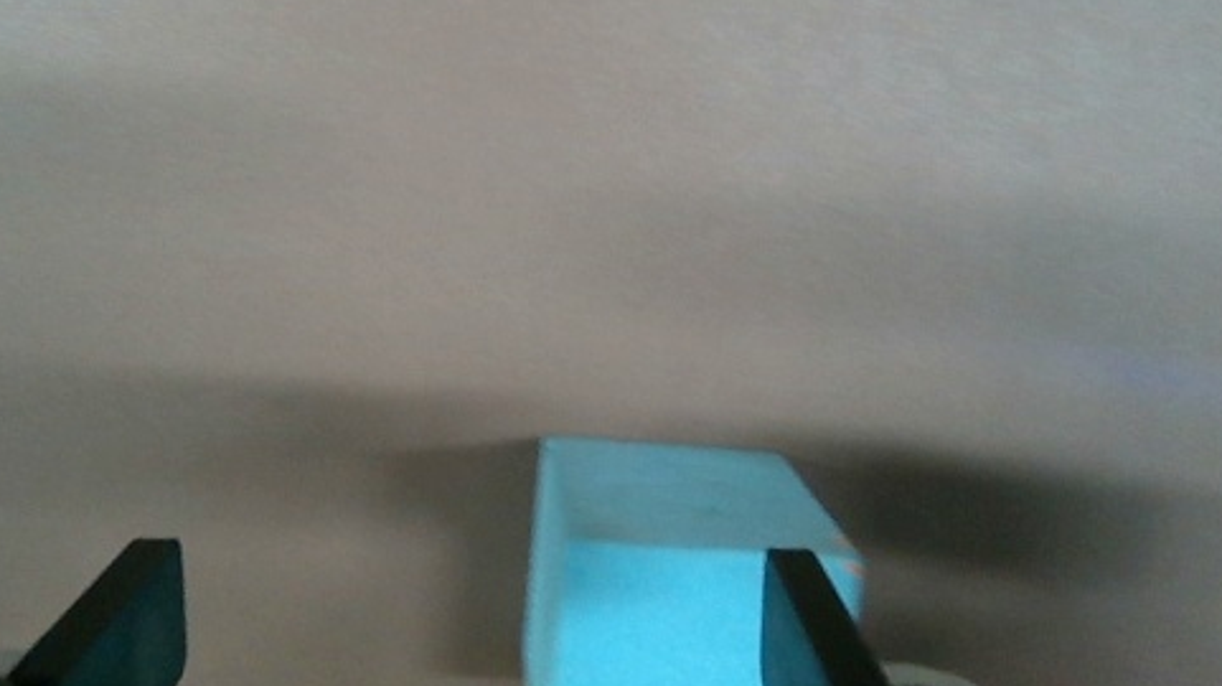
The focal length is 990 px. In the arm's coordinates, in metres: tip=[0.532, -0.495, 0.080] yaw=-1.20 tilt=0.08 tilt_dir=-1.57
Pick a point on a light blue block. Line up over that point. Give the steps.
Light blue block: pixel (661, 646)
Going straight down, the gripper lands at: (472, 433)
Gap right in the image ≈ 0.036 m
Gap up in the image ≈ -0.024 m
Image right, in the arm's axes = (cos(yaw), sin(yaw)) = (cos(-1.20), sin(-1.20)) = (0.362, -0.932)
Image up, in the arm's axes = (-sin(yaw), cos(yaw)) = (0.932, 0.362)
Move = gap right × image right + gap up × image up = 0.036 × (0.362, -0.932) + (-0.024) × (0.932, 0.362) = (-0.009, -0.042) m
Goal = tip + move = (0.532, -0.495) + (-0.009, -0.042) = (0.523, -0.537) m
Distance to move = √((-0.009)² + (-0.042)²) = 0.043 m
Lined up to begin with (within 0.02 m)? 0.043 ≥ 0.02, so no
